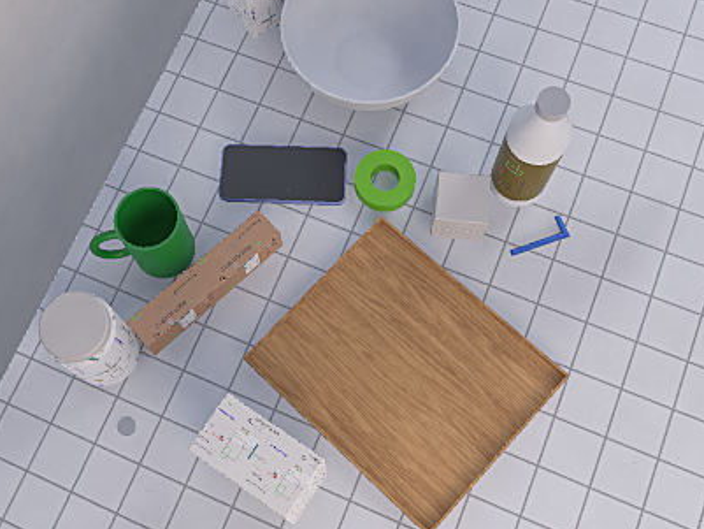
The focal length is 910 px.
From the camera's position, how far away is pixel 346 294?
0.980 metres

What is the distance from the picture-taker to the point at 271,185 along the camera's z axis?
101.1 centimetres

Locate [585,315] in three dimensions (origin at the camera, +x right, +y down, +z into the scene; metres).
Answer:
(0.244, 0.053, 0.980)

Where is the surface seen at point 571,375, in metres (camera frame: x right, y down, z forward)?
(0.224, 0.113, 0.960)

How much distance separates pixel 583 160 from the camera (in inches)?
40.65

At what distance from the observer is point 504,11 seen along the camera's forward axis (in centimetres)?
109.0

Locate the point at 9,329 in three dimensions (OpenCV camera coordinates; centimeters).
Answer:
(-61.4, 11.7, 158.7)

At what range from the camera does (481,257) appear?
99.7 cm

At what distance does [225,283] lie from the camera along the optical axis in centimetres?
95.1

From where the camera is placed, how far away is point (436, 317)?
0.974 m

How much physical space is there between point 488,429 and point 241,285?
0.981 feet

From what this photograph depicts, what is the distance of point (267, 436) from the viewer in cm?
78.2

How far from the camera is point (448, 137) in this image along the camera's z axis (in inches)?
40.93
